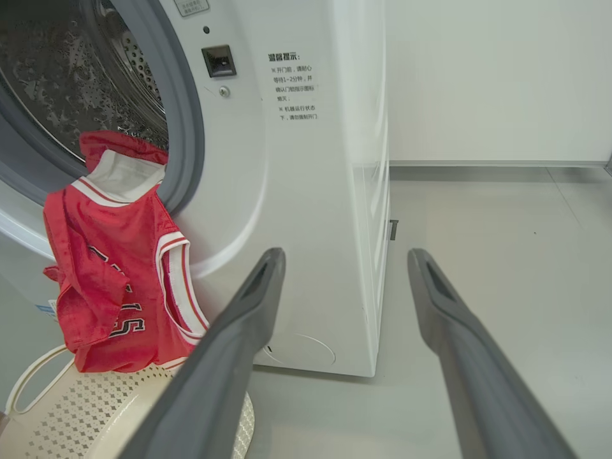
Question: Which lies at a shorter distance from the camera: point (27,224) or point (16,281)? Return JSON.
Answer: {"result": "point (27,224)"}

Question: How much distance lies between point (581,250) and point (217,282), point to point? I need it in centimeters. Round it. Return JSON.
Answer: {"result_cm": 74}

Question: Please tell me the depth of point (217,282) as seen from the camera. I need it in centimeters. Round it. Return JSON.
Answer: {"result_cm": 38}

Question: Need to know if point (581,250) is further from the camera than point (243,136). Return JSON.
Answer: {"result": true}

